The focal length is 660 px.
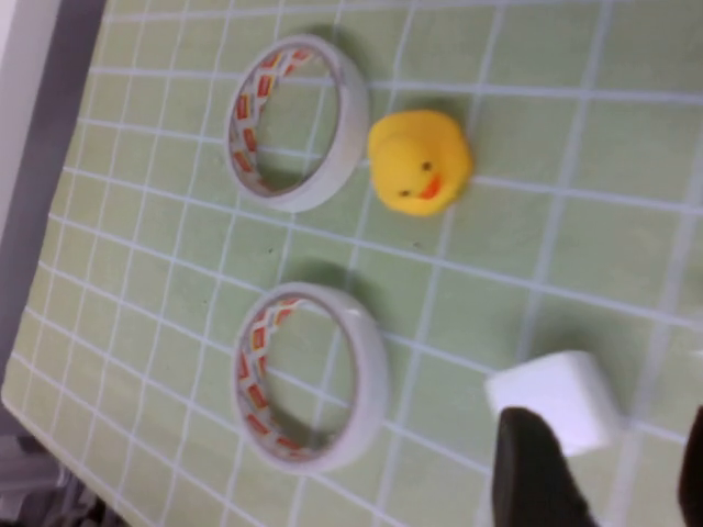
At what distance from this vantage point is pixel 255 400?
1.119 ft

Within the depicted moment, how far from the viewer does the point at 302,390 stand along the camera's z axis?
0.330 m

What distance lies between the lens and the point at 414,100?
305mm

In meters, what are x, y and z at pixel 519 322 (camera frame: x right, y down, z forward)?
(0.070, 0.020, 0.264)

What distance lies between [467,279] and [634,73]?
0.100 meters

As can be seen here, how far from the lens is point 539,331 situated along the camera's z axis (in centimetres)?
25.9

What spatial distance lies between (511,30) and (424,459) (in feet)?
0.606

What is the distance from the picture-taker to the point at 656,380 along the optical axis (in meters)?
0.232

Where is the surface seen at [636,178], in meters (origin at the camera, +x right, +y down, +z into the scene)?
(0.107, -0.034, 0.243)

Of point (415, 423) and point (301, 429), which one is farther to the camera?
point (301, 429)

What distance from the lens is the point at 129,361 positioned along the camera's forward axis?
1.364 ft

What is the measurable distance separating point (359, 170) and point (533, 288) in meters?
0.104

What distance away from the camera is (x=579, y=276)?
9.89 inches

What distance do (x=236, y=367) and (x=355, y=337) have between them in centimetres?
8.2

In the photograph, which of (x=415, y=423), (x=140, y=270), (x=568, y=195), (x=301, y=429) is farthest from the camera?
(x=140, y=270)

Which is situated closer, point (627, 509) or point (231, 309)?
point (627, 509)

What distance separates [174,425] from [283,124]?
183mm

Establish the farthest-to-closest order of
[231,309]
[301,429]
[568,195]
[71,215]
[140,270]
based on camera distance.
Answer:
1. [71,215]
2. [140,270]
3. [231,309]
4. [301,429]
5. [568,195]

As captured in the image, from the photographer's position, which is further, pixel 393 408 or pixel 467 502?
pixel 393 408

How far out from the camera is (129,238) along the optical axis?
427mm

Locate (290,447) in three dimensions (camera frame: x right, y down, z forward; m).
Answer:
(-0.025, 0.085, 0.321)

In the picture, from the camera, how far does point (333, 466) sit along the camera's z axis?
0.995ft

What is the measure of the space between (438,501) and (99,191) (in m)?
0.308
